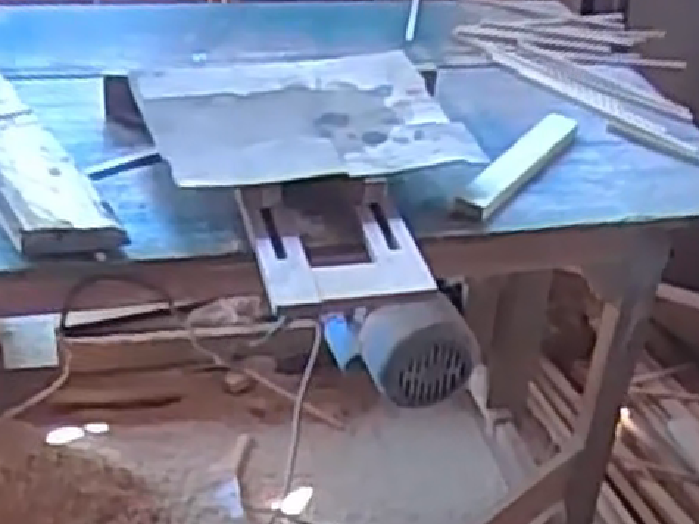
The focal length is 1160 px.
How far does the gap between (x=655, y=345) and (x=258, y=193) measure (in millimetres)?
1204

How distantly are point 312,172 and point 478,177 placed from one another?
0.701ft

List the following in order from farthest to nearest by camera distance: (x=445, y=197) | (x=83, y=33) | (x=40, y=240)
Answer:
(x=83, y=33)
(x=445, y=197)
(x=40, y=240)

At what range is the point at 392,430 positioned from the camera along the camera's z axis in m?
2.203

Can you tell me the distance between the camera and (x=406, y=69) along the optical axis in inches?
62.26

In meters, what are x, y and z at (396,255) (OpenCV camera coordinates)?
(0.053, -0.007, 1.305)

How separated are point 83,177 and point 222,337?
0.817 m

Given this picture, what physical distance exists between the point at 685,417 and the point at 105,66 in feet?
4.162

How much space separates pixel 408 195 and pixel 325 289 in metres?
0.216

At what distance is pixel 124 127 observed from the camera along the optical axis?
1.549m

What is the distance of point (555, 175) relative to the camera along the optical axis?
1.488 m

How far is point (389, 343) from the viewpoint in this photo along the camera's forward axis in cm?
182.5

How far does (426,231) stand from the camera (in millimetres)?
1416

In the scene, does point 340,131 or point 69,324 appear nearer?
point 340,131

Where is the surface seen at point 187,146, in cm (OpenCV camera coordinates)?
(-19.9, -14.2, 144.6)

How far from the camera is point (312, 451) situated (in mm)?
2148

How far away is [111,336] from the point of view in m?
2.172

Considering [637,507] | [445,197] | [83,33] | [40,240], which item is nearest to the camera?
[40,240]

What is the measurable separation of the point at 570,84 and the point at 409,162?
0.468 metres

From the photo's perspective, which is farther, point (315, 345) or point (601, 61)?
point (315, 345)

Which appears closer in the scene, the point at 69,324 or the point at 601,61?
the point at 601,61

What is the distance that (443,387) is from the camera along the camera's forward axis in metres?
1.840

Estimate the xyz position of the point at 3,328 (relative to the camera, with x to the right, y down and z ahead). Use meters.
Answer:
(-0.534, 0.104, 1.815)
